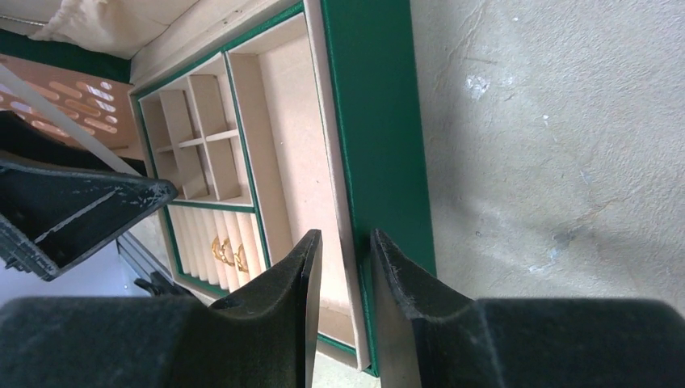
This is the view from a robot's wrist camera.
Range to the surface at (268, 200)?
Roughly 20.0 cm
dist the surface at (562, 191) to the surface at (475, 118)?
Roughly 4.8 cm
How far is the surface at (236, 25) located from the surface at (184, 221)?
Roughly 16.8 cm
So how far away from us is the surface at (236, 25) in this picture?
Roughly 16.7 cm
